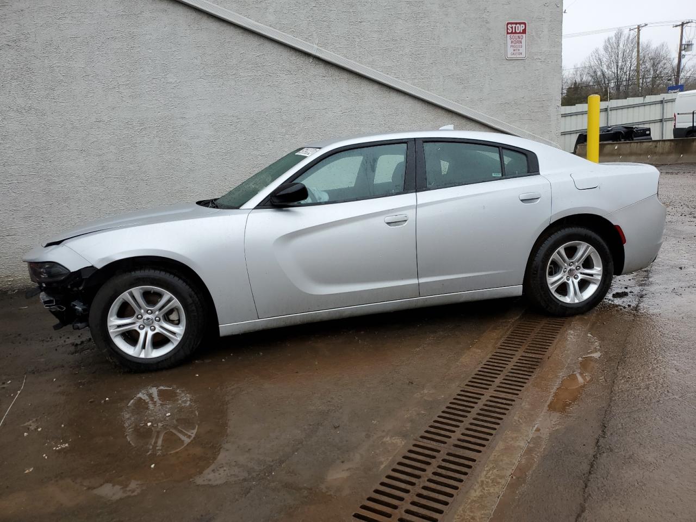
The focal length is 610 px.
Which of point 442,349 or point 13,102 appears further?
point 13,102

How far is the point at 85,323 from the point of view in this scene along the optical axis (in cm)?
443

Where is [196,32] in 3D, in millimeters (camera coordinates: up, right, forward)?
(2835, -1885, 7590)

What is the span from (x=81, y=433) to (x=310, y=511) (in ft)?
5.47

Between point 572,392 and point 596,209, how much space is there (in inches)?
72.0

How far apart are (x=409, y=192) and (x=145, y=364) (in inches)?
91.7

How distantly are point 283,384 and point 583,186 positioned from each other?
283cm

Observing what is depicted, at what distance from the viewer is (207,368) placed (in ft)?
14.6

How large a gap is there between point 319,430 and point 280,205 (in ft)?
5.90

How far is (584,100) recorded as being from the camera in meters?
43.2

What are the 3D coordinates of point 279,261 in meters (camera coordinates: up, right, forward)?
(0.00, -0.50, 4.46)

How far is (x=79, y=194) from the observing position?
755 cm

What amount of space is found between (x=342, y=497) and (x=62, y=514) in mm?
1279

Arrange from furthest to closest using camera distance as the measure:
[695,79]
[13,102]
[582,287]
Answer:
[695,79], [13,102], [582,287]

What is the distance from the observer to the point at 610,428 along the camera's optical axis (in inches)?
127

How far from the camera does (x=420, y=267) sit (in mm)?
4684

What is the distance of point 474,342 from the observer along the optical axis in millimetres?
4691

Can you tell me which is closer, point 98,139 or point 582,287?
point 582,287

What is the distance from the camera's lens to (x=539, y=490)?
273 centimetres

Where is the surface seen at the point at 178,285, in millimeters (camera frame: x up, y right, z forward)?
(-177, -1216, 4379)

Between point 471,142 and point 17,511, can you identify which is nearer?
point 17,511

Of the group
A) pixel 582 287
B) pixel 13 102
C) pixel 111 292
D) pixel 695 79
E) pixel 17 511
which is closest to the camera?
pixel 17 511

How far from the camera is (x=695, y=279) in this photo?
593cm
